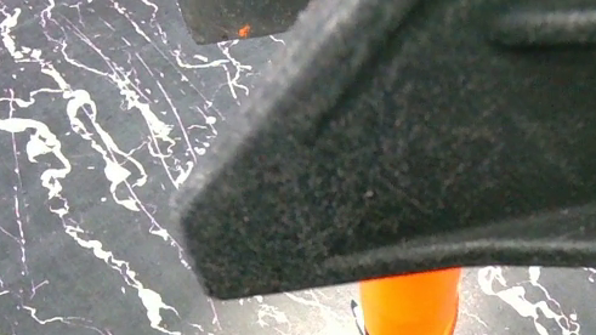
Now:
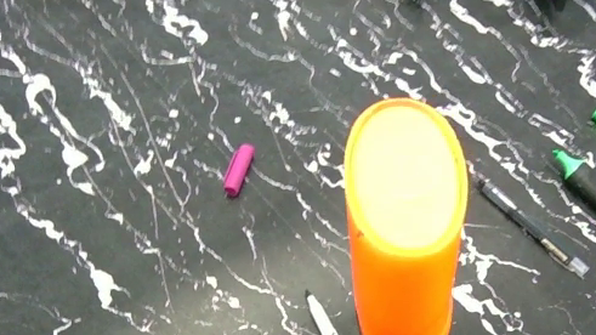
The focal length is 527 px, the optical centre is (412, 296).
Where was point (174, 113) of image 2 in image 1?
[211, 119]
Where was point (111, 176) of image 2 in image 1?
[153, 190]
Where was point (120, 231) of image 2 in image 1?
[165, 247]
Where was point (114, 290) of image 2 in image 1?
[163, 309]
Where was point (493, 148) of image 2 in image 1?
hidden
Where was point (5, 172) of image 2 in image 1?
[52, 193]
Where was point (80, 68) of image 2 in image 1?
[117, 79]
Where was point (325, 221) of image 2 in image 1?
hidden
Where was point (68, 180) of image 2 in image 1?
[112, 197]
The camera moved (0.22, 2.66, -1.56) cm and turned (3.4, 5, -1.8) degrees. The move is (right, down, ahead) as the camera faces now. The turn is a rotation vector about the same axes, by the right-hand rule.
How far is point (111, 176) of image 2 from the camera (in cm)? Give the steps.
Same point in image 1: (153, 190)
Lens distortion: small
Without the rotation = (153, 190) rotated by (-3.4, -5, 1.8) degrees = (100, 209)
Disparity in y = 209 - 176 = 33 px
Pixels from centre = 209 - 296 = -87 px
Depth = (focal length · move down - pixels from centre · move ahead) / disparity = (527 · 2.66 - (-87) · (-1.56)) / 33 = (1401.82 - 135.72) / 33 = 1266.1 / 33 = 38.4 cm
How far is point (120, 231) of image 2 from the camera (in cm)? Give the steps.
Same point in image 1: (165, 247)
Lens distortion: small
Without the rotation = (165, 247) rotated by (-3.4, -5, 1.8) degrees = (109, 268)
Disparity in y = 268 - 231 = 37 px
Pixels from centre = 268 - 296 = -28 px
Depth = (focal length · move down - pixels from centre · move ahead) / disparity = (527 · 2.66 - (-28) · (-1.56)) / 37 = (1401.82 - 43.68) / 37 = 1358.14 / 37 = 36.7 cm
